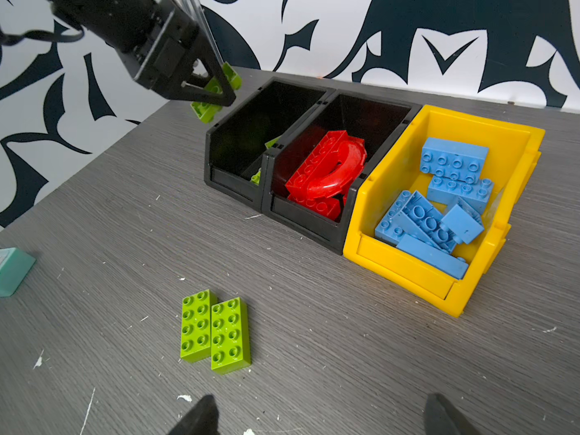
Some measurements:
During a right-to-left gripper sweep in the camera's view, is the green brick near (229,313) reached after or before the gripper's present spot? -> after
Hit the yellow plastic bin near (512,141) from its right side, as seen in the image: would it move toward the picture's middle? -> yes
